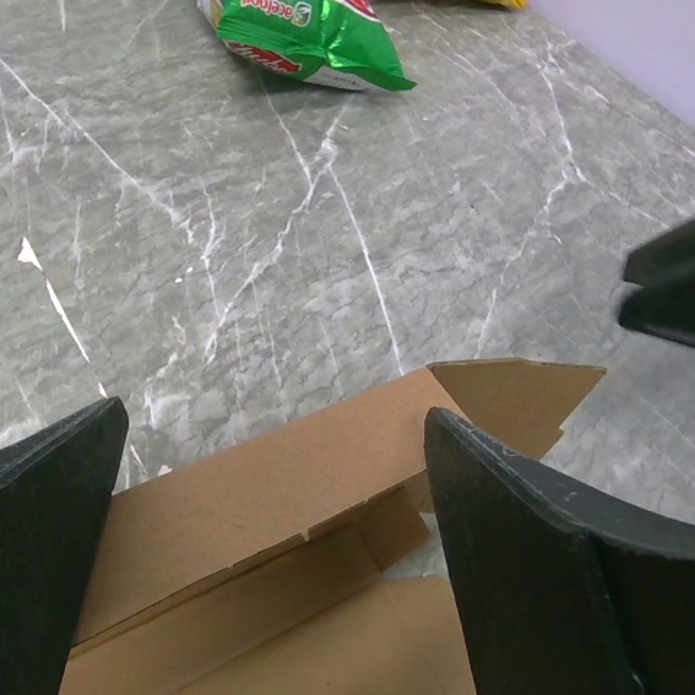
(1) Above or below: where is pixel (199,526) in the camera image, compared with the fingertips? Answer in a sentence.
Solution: Pixel (199,526) appears below the fingertips in the camera image.
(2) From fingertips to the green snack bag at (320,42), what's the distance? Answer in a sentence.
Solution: I'd put it at 370 millimeters.
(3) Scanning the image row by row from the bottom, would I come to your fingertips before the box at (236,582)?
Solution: No.
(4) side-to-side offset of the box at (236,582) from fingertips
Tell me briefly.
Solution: 21 millimeters left, more or less.
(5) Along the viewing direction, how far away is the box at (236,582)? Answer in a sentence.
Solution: It's about 257 millimeters away.
